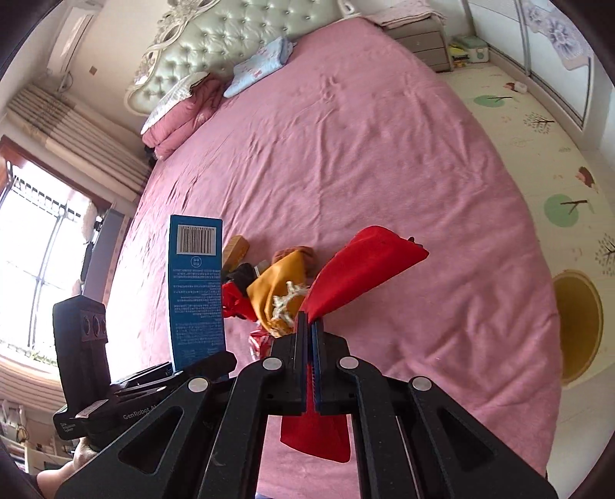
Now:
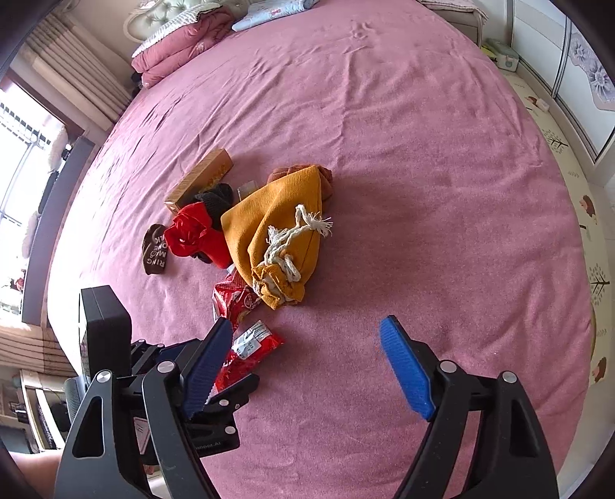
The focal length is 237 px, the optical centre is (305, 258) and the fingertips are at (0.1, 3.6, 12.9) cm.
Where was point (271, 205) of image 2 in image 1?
[275, 281]
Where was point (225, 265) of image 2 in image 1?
[255, 320]
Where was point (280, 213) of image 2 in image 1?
[280, 286]
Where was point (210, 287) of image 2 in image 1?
[247, 335]
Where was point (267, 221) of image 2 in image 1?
[273, 292]
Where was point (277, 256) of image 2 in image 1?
[281, 314]
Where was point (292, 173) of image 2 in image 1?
[285, 256]
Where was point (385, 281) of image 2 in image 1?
[348, 318]
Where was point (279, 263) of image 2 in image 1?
[282, 318]
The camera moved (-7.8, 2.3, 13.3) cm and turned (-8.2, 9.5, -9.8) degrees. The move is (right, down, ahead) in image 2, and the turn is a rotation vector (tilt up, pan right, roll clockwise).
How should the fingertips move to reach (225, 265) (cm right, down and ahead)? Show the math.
In image 1: (255, 320)
Lens distortion: too large to triangulate
Estimated depth ≈ 27.7 cm
Right of the camera ≈ -9.8 cm
Down from the camera ≈ 0.9 cm
Offset = (right, down, depth) - fingertips = (-9.8, 0.9, 27.7) - (0.1, 3.6, 12.9) = (-9.9, -2.7, 14.8) cm
Between the fingers? no
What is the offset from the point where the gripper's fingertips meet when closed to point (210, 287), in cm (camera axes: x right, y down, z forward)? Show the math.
In image 1: (247, 335)
Lens distortion: too large to triangulate
Estimated depth ≈ 28.8 cm
Right of the camera ≈ -12.4 cm
Down from the camera ≈ 3.8 cm
Offset = (right, down, depth) - fingertips = (-12.4, 3.8, 28.8) - (0.1, 3.6, 12.9) = (-12.5, 0.2, 15.9) cm
Between the fingers? no
